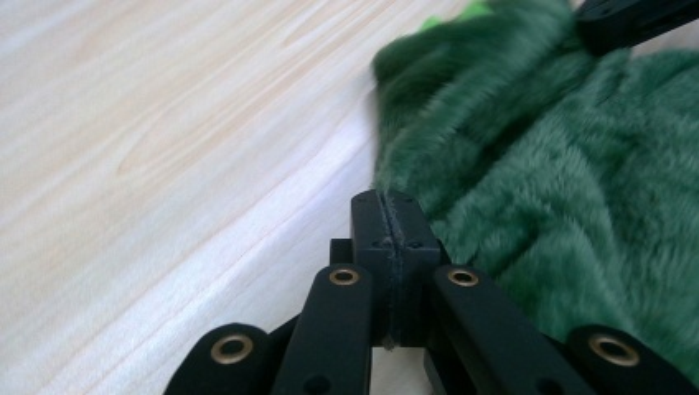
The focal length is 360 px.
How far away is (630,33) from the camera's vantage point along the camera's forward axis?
14.8 centimetres

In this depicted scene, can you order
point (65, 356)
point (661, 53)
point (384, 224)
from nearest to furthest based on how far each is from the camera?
point (384, 224) → point (65, 356) → point (661, 53)

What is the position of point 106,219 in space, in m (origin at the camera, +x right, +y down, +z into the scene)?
(-0.099, 0.009, 0.145)

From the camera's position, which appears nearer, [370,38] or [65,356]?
[65,356]

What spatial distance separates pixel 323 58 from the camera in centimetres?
18.4

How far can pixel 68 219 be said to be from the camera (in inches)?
5.67

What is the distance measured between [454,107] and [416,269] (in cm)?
8.5

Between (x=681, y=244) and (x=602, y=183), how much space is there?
1.16 inches

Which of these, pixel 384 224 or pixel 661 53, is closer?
pixel 384 224

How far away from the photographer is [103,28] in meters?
0.18

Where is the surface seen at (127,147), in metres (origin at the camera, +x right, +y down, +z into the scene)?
(-0.099, -0.023, 0.158)

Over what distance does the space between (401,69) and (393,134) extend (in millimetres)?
35

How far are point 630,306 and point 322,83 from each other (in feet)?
0.49

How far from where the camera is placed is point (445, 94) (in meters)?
0.15

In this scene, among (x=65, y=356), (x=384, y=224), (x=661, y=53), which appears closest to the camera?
(x=384, y=224)

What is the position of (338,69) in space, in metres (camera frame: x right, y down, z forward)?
(-0.006, -0.065, 0.182)

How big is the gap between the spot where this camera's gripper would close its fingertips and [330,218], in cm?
4.0

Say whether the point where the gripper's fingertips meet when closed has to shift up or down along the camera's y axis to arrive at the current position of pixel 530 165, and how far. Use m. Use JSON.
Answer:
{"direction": "up", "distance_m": 0.018}

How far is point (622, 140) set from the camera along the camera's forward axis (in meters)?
0.12

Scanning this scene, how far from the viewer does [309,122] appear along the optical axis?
16.8 centimetres

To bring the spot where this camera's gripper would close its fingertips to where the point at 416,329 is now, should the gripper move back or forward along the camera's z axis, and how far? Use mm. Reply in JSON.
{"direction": "back", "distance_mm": 30}

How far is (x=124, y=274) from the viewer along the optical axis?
5.38 inches

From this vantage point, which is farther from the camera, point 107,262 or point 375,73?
point 375,73

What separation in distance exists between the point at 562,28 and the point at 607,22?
0.02 meters

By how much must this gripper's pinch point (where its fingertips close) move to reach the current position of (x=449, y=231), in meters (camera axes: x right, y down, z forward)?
(0.023, 0.003, 0.002)

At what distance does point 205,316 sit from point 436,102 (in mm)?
123

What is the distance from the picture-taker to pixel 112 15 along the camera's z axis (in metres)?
0.19
